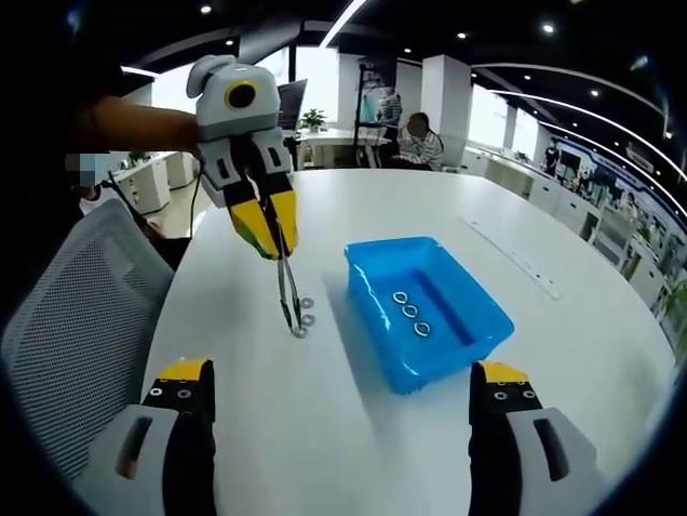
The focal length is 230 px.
Prompt: What distance separates the container located at column 462, row 322 from the camera? Measure in cm. Use a full sentence.
Response: Looking through the camera, the container located at column 462, row 322 is about 22.2 centimeters away.

Prompt: At what distance from the camera does the spot at pixel column 164, row 316 appear? Measure in cm. Use a full sentence.
Response: In this image, the depth of the spot at pixel column 164, row 316 is roughly 21.4 centimeters.

Prompt: From this vantage point, how far off is the spot at pixel column 456, row 280? Measure in cm. Use a full sentence.
Response: The distance from the camera to the spot at pixel column 456, row 280 is 23.9 centimeters.

Prompt: Can you tell if the spot at pixel column 257, row 380 is more than 7.9 centimeters away from the camera? Answer yes or no.
Response: yes

Prompt: Quick check: how far is the spot at pixel column 456, row 280 from the container located at column 462, row 322? Measure in cm. Use a full sentence.
Response: A straight line from the spot at pixel column 456, row 280 to the container located at column 462, row 322 would be 4.9 centimeters long.

Prompt: Going by depth from the camera, is the spot at pixel column 477, row 393 the nearer one relative to the spot at pixel column 373, row 367? Answer yes or no.
Response: yes

